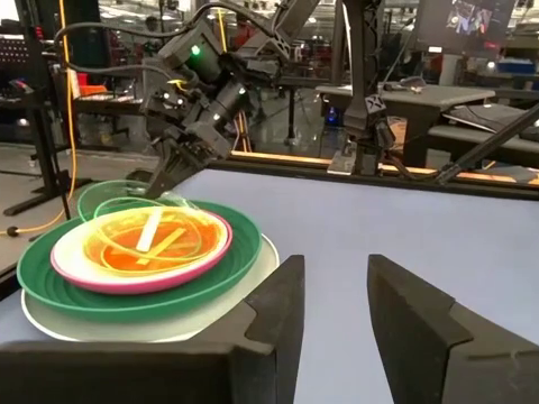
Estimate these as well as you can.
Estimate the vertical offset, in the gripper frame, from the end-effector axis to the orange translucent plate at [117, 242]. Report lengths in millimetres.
down by 135 millimetres

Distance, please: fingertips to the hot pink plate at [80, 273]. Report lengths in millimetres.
340 millimetres

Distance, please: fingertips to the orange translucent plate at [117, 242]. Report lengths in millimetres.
400 millimetres

